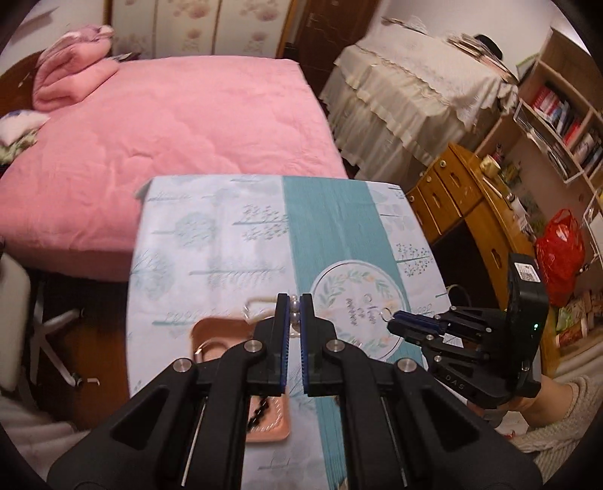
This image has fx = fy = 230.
Q: Give me the range from the camera to the bed at (170, 143). Reply in plain English.
A: The range from the camera to the bed at (170, 143) is 69.8 centimeters.
Q: Work out how far the desk at (211, 241) is from the camera's viewpoint. Reply in plain English.
A: Looking through the camera, the desk at (211, 241) is about 40.1 centimeters away.
Q: Which sits closer to the camera, the spot at pixel (305, 69) or the spot at pixel (346, 81), in this frame? Reply in plain English.
A: Between the spot at pixel (346, 81) and the spot at pixel (305, 69), the nearer to the camera turns out to be the spot at pixel (346, 81).
Q: In this picture, how far from the camera is the spot at pixel (192, 207)? Reply in plain English.
A: In camera coordinates, the spot at pixel (192, 207) has a depth of 43.1 centimeters.
Q: How far away from the viewer does the spot at pixel (220, 323) sit? Reply in plain English.
A: Measured from the camera, the spot at pixel (220, 323) is 30.2 centimeters away.
